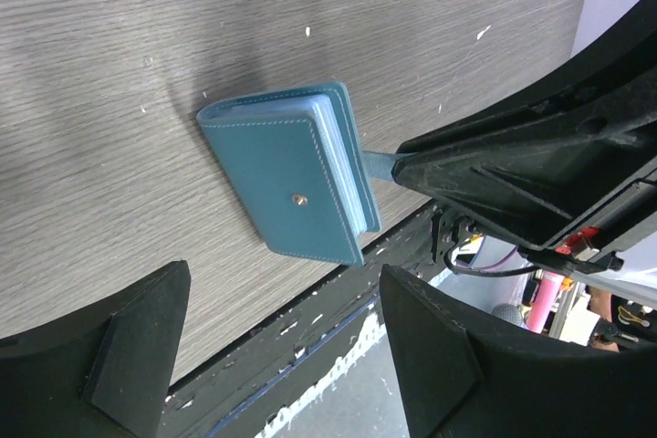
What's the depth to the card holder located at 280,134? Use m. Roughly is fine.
The camera is 0.18 m from the card holder located at 280,134.
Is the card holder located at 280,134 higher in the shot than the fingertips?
Yes.
